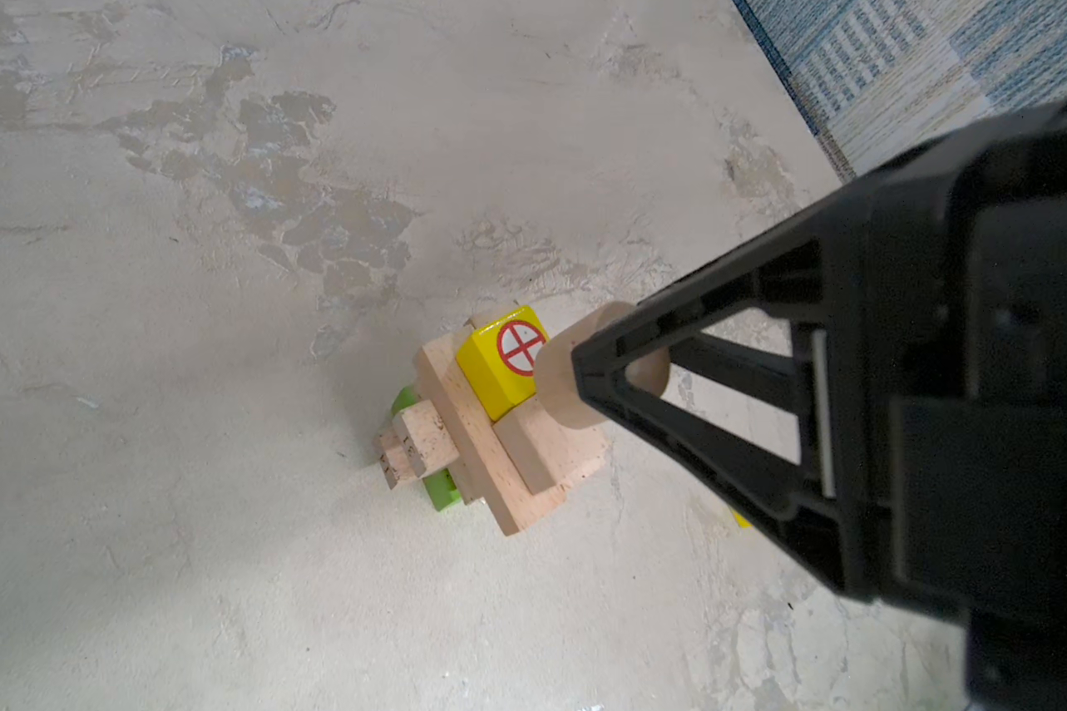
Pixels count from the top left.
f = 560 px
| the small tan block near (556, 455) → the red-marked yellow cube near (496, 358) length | 3.8 centimeters. |
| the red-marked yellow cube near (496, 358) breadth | 3.2 centimeters. |
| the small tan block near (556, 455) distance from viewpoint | 19.5 centimeters. |
